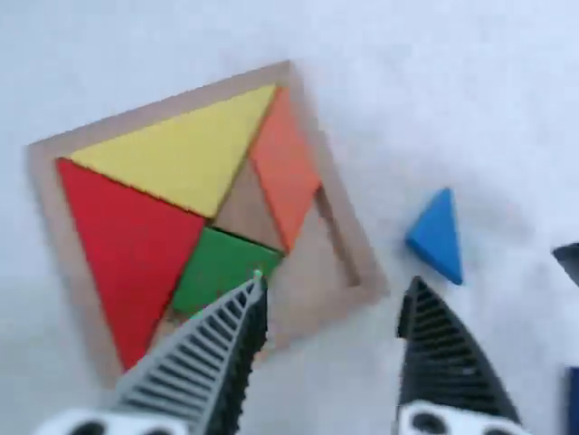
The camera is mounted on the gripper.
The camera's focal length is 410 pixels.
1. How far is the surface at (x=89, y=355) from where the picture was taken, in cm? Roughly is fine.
17
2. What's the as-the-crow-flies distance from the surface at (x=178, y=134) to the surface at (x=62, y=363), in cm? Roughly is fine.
11
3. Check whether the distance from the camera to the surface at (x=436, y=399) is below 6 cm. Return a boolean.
False
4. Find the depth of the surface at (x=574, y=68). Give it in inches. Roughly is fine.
9
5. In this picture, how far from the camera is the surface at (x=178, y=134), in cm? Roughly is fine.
18
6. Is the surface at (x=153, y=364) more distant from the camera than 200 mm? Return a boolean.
False
